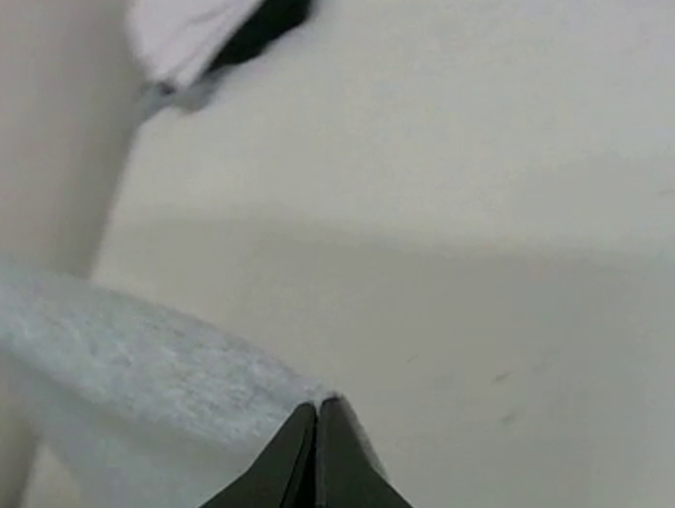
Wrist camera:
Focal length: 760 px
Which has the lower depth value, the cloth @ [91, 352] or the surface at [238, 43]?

The cloth @ [91, 352].

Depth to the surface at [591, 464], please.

41.6 cm.

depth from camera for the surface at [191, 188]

79.6 cm.

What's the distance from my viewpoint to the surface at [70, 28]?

90.4 cm.

